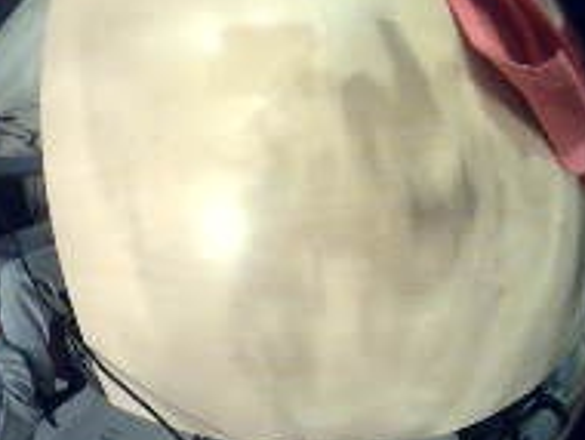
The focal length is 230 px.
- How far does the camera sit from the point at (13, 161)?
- Estimated at 0.412 m.
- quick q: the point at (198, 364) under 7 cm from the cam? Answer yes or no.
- no
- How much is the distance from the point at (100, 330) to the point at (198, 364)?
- My estimate is 0.114 m.
